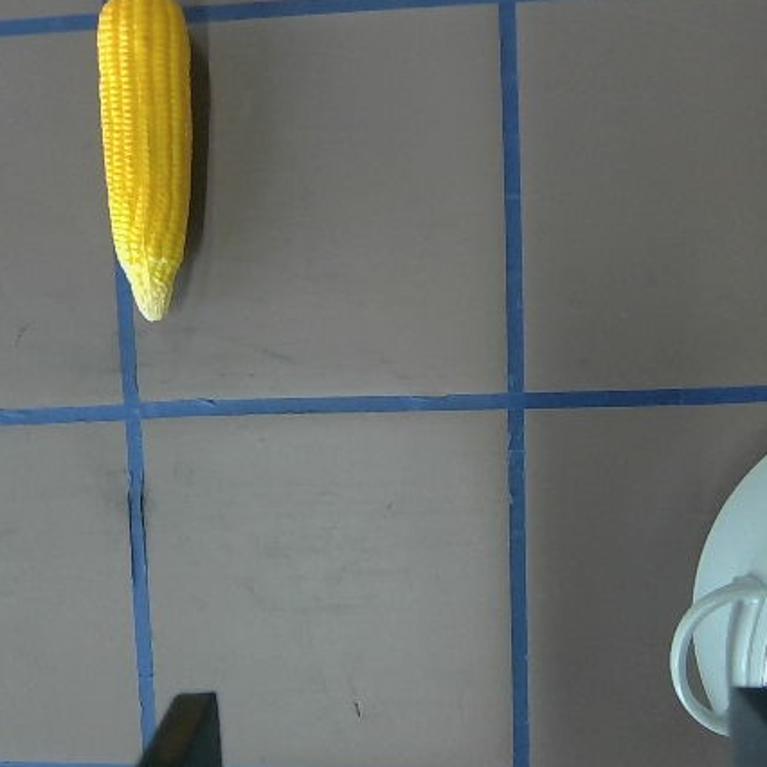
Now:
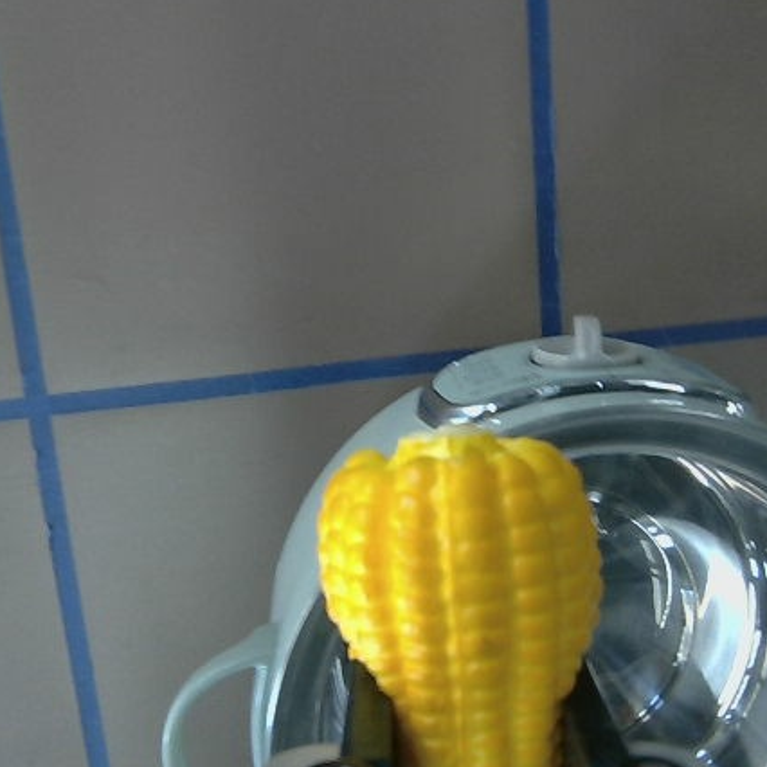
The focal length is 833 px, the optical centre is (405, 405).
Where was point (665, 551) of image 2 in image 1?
out of view
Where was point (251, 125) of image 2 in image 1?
[705, 201]
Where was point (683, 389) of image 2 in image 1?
out of view
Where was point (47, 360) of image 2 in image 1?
[528, 367]
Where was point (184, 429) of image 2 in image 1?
[624, 428]
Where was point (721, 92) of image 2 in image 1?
out of view
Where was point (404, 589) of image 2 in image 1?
out of view
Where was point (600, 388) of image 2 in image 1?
out of view
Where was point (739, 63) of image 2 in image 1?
out of view
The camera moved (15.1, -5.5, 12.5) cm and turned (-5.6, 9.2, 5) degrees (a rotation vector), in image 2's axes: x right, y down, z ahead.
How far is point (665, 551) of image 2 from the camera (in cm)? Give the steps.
Match in image 1: out of view, so can't triangulate
Depth by eye ≈ 37.9 cm
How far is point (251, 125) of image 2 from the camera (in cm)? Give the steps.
Match in image 1: (705, 201)
Lens distortion: small
Corrected for the turn = (705, 201) rotated by (5.6, -9.2, -5) degrees = (546, 103)
Parallax in x = 546 - 251 = 295 px
Pixels from centre = 546 - 405 = 141 px
Depth = (focal length * move right - pixels from centre * move ahead) / parallax = (833 * 15.1 - 141 * 12.5) / 295 = (12578.3 - 1762.5) / 295 = 10815.8 / 295 = 36.7 cm
